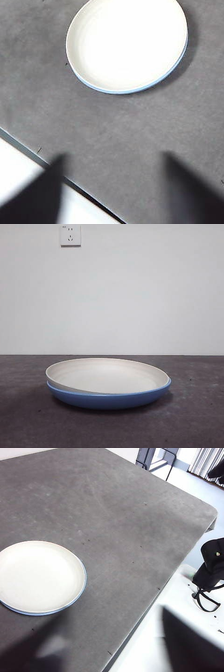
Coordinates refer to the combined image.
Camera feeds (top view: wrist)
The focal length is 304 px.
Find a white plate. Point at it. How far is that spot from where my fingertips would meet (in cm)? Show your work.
Where the fingertips would meet: at (115, 161), depth ≈ 12.3 cm
White plate: at (126, 34), depth ≈ 52.3 cm
Forward = object depth - fingertip depth = 52.3 - 12.3 = 40.0 cm
Right of the fingertips ≈ 2.3 cm
Down from the fingertips ≈ -12.2 cm
Total distance = √(forward² + right² + down²) = √(40.0² + 2.3² + (-12.2)²) = 41.9 cm
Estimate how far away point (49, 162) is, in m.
0.458
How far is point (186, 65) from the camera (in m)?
0.476
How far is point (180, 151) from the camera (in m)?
0.415
